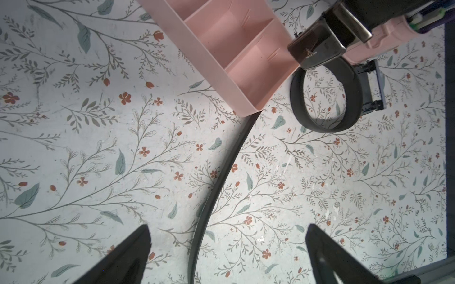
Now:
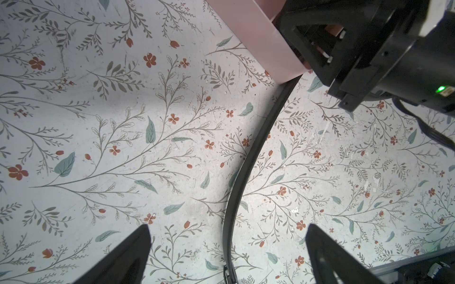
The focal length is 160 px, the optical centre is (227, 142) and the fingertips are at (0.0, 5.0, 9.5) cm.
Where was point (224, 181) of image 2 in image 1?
[191, 211]
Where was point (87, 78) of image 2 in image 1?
[61, 113]
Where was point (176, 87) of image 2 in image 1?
[149, 123]
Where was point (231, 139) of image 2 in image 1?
[200, 171]
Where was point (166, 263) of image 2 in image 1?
out of view
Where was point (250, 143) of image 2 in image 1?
[218, 174]
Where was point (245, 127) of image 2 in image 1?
[213, 160]
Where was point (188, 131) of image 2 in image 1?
[158, 163]
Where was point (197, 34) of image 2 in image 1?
[171, 77]
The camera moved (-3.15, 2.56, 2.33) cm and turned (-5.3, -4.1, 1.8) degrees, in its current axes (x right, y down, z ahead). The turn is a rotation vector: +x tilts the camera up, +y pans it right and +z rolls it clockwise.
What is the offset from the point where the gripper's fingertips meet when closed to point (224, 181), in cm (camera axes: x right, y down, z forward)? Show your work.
Match in image 1: (191, 211)
Lens distortion: small
With the camera's turn undone = (191, 211) rotated by (5.3, 4.1, -1.8) degrees = (206, 194)
Parallax in x = 206 − 224 = -18 px
Pixels from centre = 206 − 227 = -21 px
Depth = (focal length × move right − pixels from centre × move ahead) ÷ parallax = (160 × (-3.15) − (-21) × 2.33) ÷ (-18) = (-504 − (-48.93)) ÷ (-18) = -455.07 ÷ (-18) = 25.3 cm
Right of the camera ≈ -0.5 cm
Down from the camera ≈ 5.8 cm
Offset = (right, down, depth) − fingertips = (-0.5, 5.8, 25.3) − (0.0, 5.0, 9.5) = (-0.5, 0.8, 15.8) cm
Would closing now pinch that exact spot? no
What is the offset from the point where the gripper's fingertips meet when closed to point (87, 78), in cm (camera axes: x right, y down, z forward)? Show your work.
Match in image 1: (61, 113)
Lens distortion: small, but non-square pixels can throw off triangulation
Depth by eye ≈ 20.4 cm
Right of the camera ≈ -17.9 cm
Down from the camera ≈ -7.7 cm
Offset = (right, down, depth) − fingertips = (-17.9, -7.7, 20.4) − (0.0, 5.0, 9.5) = (-17.9, -12.7, 10.9) cm
Would closing now pinch that exact spot? no
